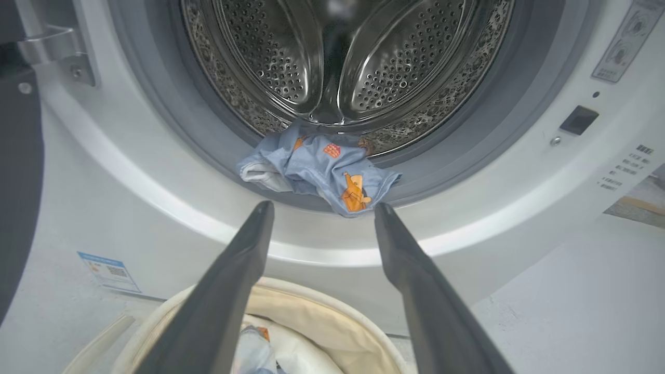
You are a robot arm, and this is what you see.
From this vantage point, how far off is the surface at [185, 120] (mm)? Roughly is fine. 221 mm
Say the depth of the surface at [71, 130]. Measure in mm. Roughly is fine. 208 mm
Of the two, the surface at [80, 82] and the surface at [255, 301], which is closest to the camera? the surface at [80, 82]
Judging from the image, how far is the surface at [255, 301] from the surface at [185, 120] (mm)? Roughly is fine. 240 mm
What is the depth value of the surface at [597, 205] (mm)? Roughly is fine. 243 mm
Checking: how far is the surface at [482, 169] from my camera right now (mm)? Roughly is fine. 244 mm
The surface at [451, 202] is how far from the camera (mm)? Roughly is fine. 274 mm
